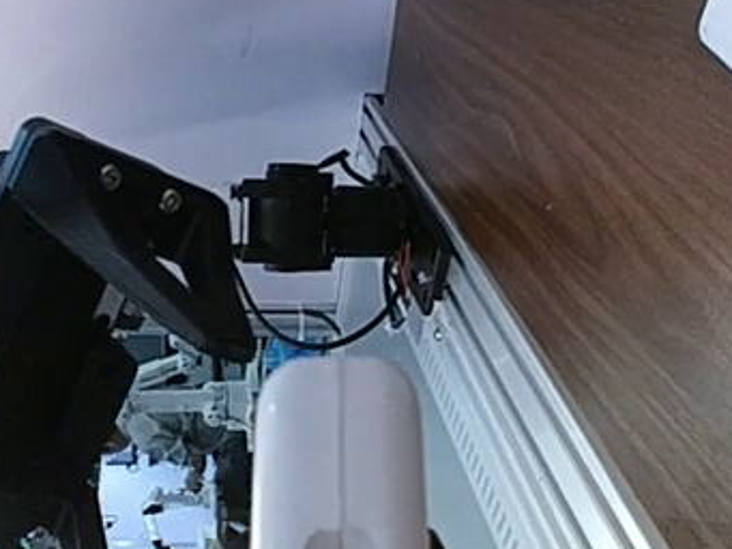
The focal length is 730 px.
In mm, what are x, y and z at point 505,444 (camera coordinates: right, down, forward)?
(86, 106, 437)

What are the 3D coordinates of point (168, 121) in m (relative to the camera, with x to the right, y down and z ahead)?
(-0.211, -0.162, 0.745)

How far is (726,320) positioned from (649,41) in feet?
0.417

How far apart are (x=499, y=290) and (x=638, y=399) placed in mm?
164

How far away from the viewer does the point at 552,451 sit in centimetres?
39.0

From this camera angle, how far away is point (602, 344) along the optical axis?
13.55 inches

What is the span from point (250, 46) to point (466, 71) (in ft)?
0.983

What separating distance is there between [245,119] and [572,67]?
46.7 cm

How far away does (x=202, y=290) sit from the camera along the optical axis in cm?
17.8

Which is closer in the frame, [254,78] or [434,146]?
[434,146]

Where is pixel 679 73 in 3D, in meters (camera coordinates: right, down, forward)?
(0.133, -0.080, 0.278)

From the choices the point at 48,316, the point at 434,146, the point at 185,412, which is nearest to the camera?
the point at 48,316

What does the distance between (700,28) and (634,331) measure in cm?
13.7

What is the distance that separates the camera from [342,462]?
6.8 cm

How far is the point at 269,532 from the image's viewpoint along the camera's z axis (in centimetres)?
6.5

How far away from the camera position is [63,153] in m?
0.169

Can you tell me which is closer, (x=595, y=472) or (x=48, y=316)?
(x=48, y=316)

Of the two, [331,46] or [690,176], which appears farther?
[331,46]

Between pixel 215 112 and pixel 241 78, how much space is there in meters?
0.047

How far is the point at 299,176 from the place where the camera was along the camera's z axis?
584 millimetres

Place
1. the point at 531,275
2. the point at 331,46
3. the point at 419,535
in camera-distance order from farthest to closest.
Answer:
1. the point at 331,46
2. the point at 531,275
3. the point at 419,535

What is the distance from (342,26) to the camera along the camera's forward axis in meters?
0.727

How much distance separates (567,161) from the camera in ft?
1.234
